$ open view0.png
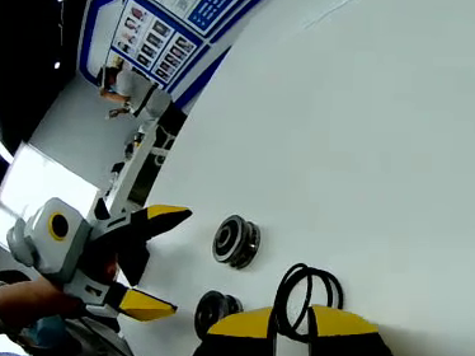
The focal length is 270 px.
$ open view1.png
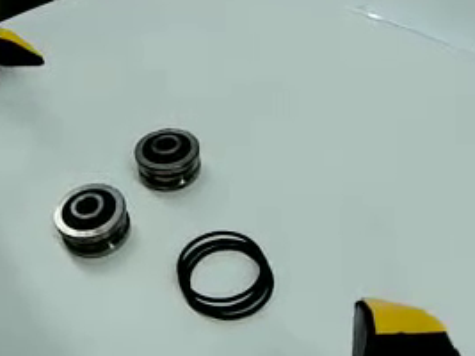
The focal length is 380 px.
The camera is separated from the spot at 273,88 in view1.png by 323 mm.
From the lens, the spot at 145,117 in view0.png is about 2184 mm away.
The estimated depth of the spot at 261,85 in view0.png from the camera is 409 mm.
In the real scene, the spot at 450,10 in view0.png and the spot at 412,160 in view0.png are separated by 167 mm, point to point.
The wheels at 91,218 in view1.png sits 190 mm from the camera.
